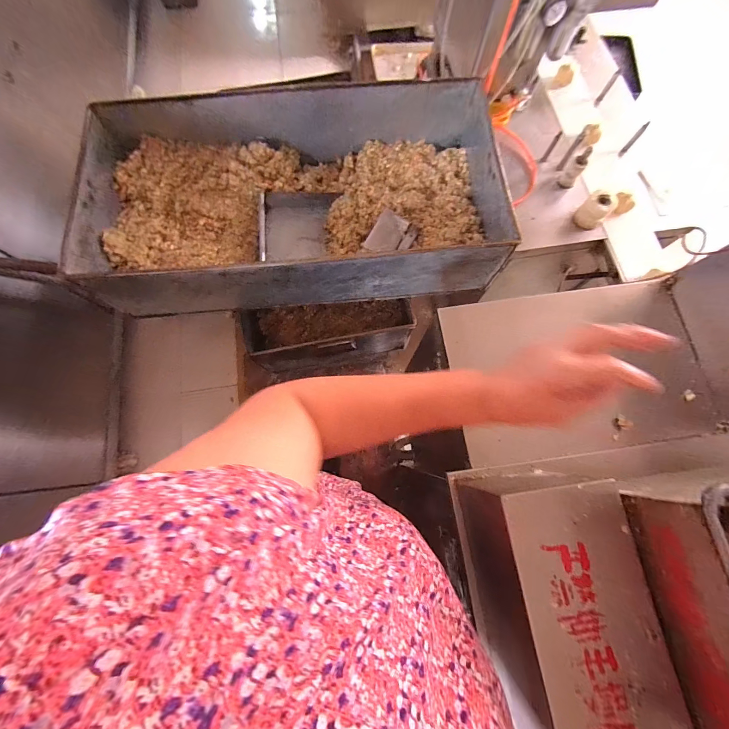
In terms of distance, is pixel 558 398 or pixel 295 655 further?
pixel 558 398

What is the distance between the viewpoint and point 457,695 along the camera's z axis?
21.7 cm

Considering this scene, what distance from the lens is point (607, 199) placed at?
85.6cm

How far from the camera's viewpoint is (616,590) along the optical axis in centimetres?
31.3

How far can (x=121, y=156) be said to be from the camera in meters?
0.844

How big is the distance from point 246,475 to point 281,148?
0.932 m

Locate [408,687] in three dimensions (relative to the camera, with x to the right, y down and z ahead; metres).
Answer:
(0.025, 0.188, 0.191)

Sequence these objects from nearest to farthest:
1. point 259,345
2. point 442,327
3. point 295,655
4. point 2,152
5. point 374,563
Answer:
point 295,655
point 374,563
point 442,327
point 259,345
point 2,152

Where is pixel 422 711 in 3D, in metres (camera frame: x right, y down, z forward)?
(0.034, 0.200, 0.190)

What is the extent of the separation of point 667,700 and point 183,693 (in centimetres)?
41.4

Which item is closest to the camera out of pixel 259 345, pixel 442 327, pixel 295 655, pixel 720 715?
pixel 295 655

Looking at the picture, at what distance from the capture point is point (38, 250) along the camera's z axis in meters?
1.273

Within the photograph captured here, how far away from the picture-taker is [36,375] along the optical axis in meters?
1.212

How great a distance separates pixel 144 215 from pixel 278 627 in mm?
994

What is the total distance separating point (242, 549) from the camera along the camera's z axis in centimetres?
16.1

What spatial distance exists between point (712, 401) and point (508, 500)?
0.483 metres

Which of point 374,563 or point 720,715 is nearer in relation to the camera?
point 374,563

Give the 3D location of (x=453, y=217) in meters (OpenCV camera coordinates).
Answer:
(0.223, -0.369, 0.825)

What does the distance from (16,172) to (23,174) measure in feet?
0.101

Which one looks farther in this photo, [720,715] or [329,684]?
[720,715]

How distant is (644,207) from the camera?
0.938 metres

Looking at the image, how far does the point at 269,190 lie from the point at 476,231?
21.43 inches

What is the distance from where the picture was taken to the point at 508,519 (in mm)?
326
